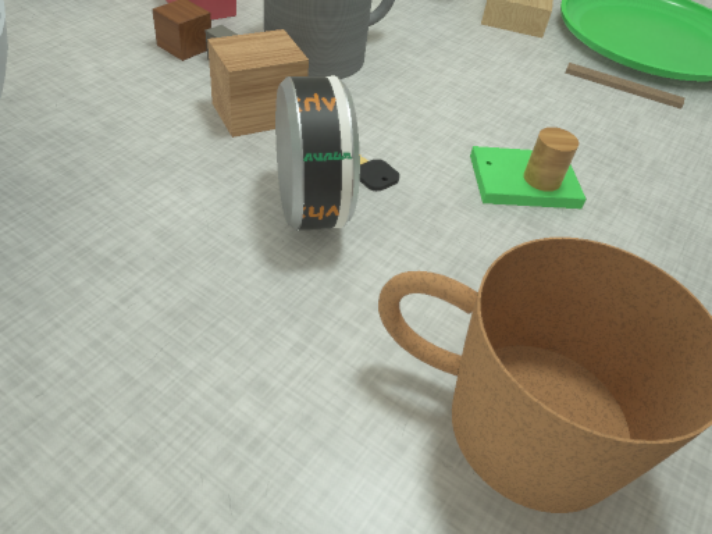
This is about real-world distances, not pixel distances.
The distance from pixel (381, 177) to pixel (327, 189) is 96 millimetres.
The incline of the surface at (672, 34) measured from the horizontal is 0 degrees.
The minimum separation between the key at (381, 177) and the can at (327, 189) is 20 millimetres.
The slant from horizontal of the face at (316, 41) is 90 degrees.
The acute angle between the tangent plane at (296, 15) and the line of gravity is 0 degrees.
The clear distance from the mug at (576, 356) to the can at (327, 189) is 64 millimetres.
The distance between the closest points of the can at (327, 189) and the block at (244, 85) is 42 millimetres.
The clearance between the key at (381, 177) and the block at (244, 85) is 41 millimetres.
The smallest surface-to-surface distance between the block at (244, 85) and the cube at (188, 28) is 63 millimetres.
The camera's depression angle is 47 degrees.
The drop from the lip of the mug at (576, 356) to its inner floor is 71 millimetres.
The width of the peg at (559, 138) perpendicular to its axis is 26 millimetres.
